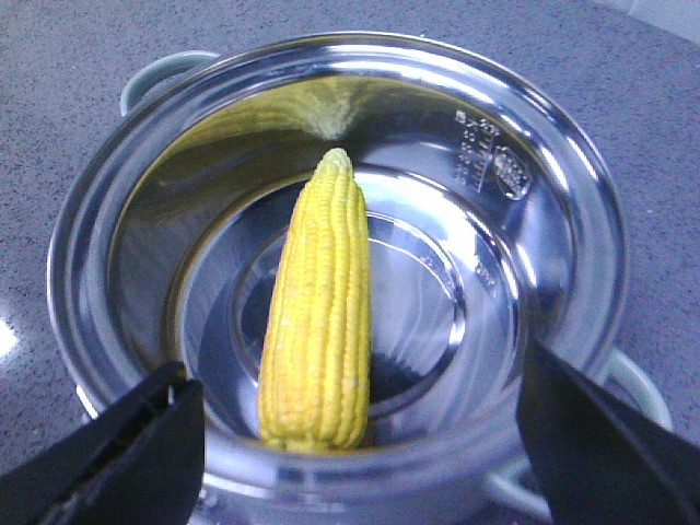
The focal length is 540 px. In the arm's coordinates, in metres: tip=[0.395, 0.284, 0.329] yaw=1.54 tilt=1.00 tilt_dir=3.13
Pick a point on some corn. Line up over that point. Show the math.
Corn: at (314, 369)
Spot straight below the gripper: (368, 481)
Error right in the image ≈ -0.020 m
Error up in the image ≈ 0.046 m
Image right, in the arm's axes = (cos(yaw), sin(yaw)) = (cos(1.54), sin(1.54)) = (0.031, 1.000)
Image up, in the arm's axes = (-sin(yaw), cos(yaw)) = (-1.000, 0.031)
Move = error right × image right + error up × image up = -0.020 × (0.031, 1.000) + 0.046 × (-1.000, 0.031) = (-0.047, -0.019) m
Goal = tip + move = (0.395, 0.284) + (-0.047, -0.019) = (0.348, 0.265) m
Distance to move = √((-0.047)² + (-0.019)²) = 0.051 m
Lined up before moving (within 0.02 m)? 0.051 ≥ 0.02, so no
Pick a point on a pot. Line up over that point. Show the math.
Pot: at (497, 232)
Spot straight below the gripper: (368, 481)
Error right in the image ≈ 0.074 m
Error up in the image ≈ 0.139 m
Image right, in the arm's axes = (cos(yaw), sin(yaw)) = (cos(1.54), sin(1.54)) = (0.031, 1.000)
Image up, in the arm's axes = (-sin(yaw), cos(yaw)) = (-1.000, 0.031)
Move = error right × image right + error up × image up = 0.074 × (0.031, 1.000) + 0.139 × (-1.000, 0.031) = (-0.137, 0.078) m
Goal = tip + move = (0.395, 0.284) + (-0.137, 0.078) = (0.258, 0.362) m
Distance to move = √((-0.137)² + 0.078²) = 0.158 m
Lined up before moving (within 0.02 m)? 0.158 ≥ 0.02, so no
